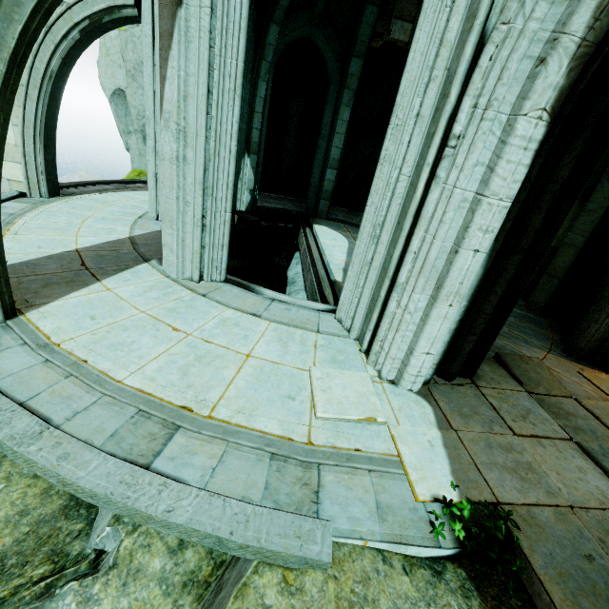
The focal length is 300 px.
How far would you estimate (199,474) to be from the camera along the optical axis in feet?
8.11

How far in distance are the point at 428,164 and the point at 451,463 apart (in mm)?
3115

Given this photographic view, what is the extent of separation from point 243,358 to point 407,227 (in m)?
2.56

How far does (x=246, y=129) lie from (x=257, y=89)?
116 cm

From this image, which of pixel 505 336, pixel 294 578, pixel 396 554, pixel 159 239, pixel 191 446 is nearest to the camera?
pixel 294 578

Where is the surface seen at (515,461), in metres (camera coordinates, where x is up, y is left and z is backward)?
(-1.65, -2.21, -3.20)

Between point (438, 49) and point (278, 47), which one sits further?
point (278, 47)

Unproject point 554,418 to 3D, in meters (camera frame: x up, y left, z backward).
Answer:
(-1.50, -3.28, -4.00)

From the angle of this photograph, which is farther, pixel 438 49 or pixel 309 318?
pixel 309 318

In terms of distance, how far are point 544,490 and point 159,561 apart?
3.54m

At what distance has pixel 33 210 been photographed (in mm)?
6902

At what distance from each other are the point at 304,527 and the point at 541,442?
3.10 meters

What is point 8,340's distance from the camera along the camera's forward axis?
3334 mm

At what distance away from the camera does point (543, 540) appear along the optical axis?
98.3 inches

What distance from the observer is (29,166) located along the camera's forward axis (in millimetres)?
7395

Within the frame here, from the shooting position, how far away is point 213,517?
2.13m

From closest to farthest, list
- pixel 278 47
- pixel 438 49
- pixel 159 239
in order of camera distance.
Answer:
1. pixel 438 49
2. pixel 159 239
3. pixel 278 47

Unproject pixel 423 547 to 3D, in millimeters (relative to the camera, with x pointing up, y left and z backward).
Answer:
(-1854, -911, -2322)

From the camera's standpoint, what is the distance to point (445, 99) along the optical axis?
3150mm

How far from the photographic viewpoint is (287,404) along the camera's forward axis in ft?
10.9

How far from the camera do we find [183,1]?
3.70 meters

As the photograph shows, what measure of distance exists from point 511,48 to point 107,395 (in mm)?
4711

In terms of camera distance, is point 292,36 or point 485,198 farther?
point 292,36
